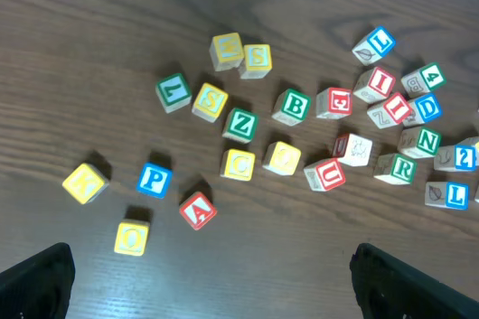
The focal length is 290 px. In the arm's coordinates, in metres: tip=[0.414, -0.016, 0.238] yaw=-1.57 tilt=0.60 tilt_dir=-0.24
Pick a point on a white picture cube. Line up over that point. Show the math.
White picture cube: at (351, 151)
Spot straight below the gripper: (174, 211)
Gap right in the picture ~ 0.200 m
Gap up in the picture ~ 0.070 m
Picture right, in the arm's axes = (cos(yaw), sin(yaw)) = (cos(-1.57), sin(-1.57)) = (0.001, -1.000)
Picture up, in the arm's axes = (-sin(yaw), cos(yaw)) = (1.000, 0.001)
Move = gap right * picture right + gap up * picture up = 0.200 * (0.001, -1.000) + 0.070 * (1.000, 0.001) = (0.070, -0.200) m
New position = tip + move = (0.414, -0.016) + (0.070, -0.200) = (0.484, -0.216) m
Length of the move = sqrt(0.070**2 + (-0.200)**2) = 0.212 m
Lined up already (within 0.02 m)? 0.212 >= 0.02, so no
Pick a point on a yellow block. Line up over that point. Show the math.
Yellow block: at (130, 239)
Spot straight below the gripper: (174, 211)
Gap right in the picture ~ -0.045 m
Gap up in the picture ~ -0.026 m
Picture right, in the arm's axes = (cos(yaw), sin(yaw)) = (cos(-1.57), sin(-1.57)) = (0.001, -1.000)
Picture up, in the arm's axes = (-sin(yaw), cos(yaw)) = (1.000, 0.001)
Move = gap right * picture right + gap up * picture up = -0.045 * (0.001, -1.000) + (-0.026) * (1.000, 0.001) = (-0.026, 0.045) m
New position = tip + move = (0.414, -0.016) + (-0.026, 0.045) = (0.388, 0.029) m
Length of the move = sqrt((-0.026)**2 + 0.045**2) = 0.052 m
Lined up already (within 0.02 m)? 0.052 >= 0.02, so no
